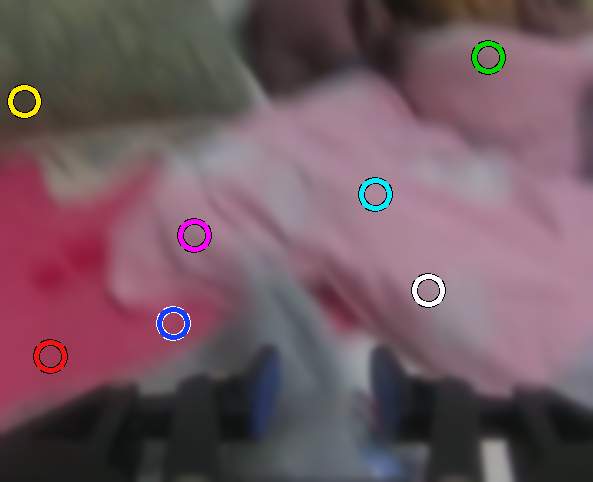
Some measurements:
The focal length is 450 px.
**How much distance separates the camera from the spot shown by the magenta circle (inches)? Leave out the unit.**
14.3

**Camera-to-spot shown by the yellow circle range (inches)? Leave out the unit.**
13.9

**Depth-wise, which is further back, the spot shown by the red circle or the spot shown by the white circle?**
spot shown by the white circle

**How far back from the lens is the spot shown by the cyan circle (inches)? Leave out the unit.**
14.8

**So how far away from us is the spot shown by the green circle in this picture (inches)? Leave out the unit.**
21.0

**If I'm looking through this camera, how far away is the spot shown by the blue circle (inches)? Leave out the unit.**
12.9

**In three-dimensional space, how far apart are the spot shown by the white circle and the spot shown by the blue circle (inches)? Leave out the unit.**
8.0

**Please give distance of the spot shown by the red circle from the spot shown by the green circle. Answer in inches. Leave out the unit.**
23.5

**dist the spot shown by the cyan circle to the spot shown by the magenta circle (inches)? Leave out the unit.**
6.1

